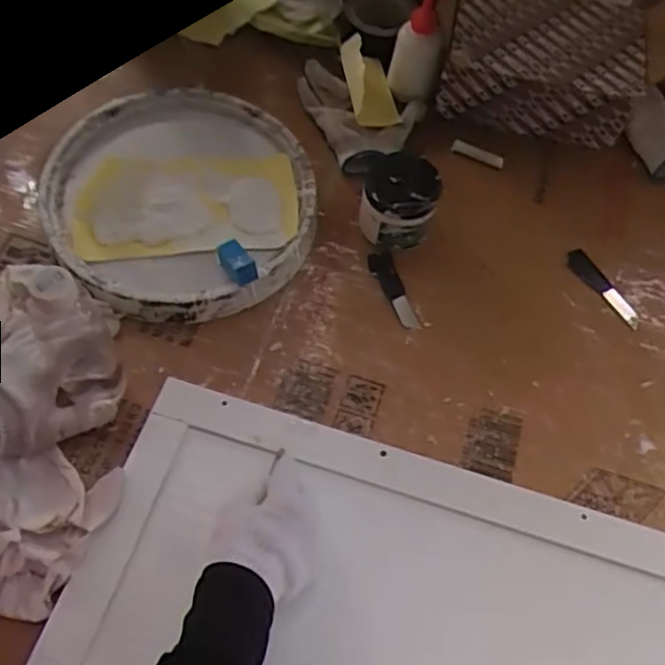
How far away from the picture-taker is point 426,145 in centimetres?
80.9

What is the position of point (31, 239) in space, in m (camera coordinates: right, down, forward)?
(-0.340, -0.105, 0.735)

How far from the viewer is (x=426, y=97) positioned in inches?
31.41

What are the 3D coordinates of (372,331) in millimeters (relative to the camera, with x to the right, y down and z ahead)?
(42, -1, 680)

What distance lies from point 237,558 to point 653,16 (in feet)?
2.213

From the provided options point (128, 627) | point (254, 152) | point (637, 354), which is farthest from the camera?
point (254, 152)

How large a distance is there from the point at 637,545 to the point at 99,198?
2.170 ft

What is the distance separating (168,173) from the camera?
78.6 cm

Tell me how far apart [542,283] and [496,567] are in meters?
0.302

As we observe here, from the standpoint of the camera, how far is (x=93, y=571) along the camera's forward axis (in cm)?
55.5

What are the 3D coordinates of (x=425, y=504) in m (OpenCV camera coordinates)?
(0.084, 0.157, 0.592)

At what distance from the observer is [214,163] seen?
78.7 centimetres

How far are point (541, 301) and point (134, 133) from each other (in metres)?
0.535

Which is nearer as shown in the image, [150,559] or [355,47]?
[150,559]

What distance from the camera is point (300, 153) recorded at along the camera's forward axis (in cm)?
76.6

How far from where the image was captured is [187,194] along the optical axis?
0.766 meters

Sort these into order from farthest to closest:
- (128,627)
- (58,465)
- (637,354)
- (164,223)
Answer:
(164,223) > (637,354) > (58,465) > (128,627)

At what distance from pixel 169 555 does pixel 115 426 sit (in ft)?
0.454

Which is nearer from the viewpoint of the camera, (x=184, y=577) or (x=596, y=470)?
(x=184, y=577)

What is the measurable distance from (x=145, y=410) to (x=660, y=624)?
19.54 inches

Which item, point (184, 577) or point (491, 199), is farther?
point (491, 199)

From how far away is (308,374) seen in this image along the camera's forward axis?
655 mm

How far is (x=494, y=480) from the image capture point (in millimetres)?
607
